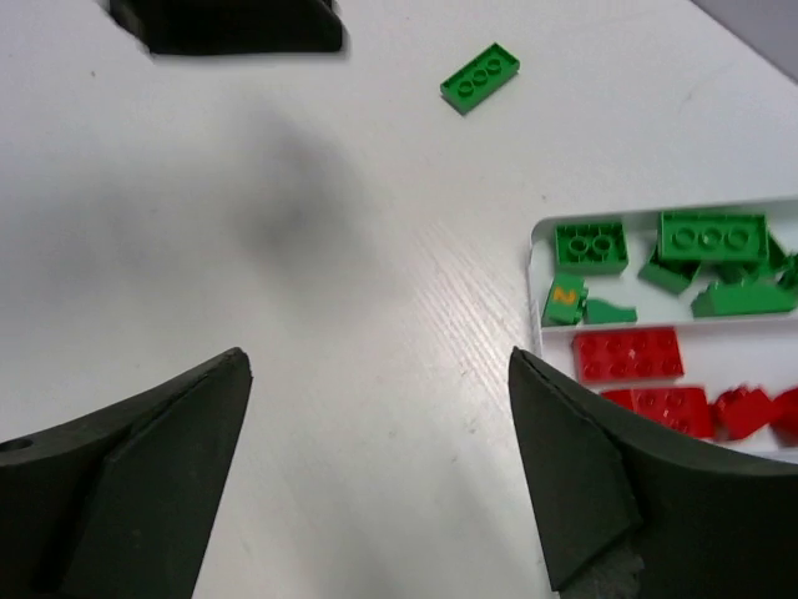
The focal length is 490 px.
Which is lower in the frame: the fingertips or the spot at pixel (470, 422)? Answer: The spot at pixel (470, 422)
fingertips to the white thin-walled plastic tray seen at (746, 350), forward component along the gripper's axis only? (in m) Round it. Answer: 0.10m
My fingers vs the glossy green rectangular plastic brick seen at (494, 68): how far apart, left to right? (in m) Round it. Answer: 0.09m to the right
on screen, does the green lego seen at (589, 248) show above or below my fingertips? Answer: Above
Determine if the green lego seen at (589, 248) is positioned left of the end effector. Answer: No
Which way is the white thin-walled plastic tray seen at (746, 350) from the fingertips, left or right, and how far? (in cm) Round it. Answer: 24cm to the right
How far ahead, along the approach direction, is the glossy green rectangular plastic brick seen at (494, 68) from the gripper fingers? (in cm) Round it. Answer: 35cm
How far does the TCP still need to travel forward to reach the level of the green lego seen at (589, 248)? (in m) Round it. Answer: 0.17m
